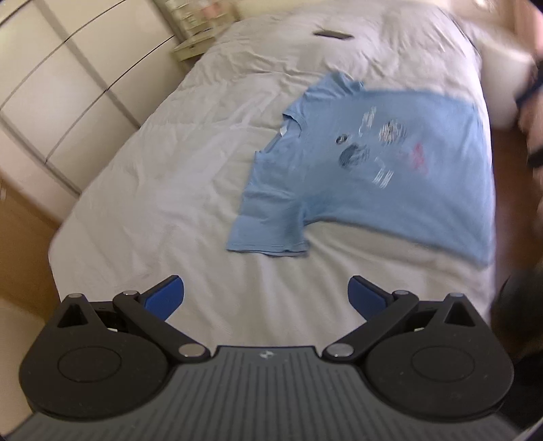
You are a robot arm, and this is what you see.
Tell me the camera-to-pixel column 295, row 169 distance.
Approximately 22.9 inches

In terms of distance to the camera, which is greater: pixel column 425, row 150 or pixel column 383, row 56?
Pixel column 383, row 56

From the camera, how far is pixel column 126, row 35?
Approximately 60.6 inches

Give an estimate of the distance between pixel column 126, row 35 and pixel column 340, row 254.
Approximately 95.5 inches

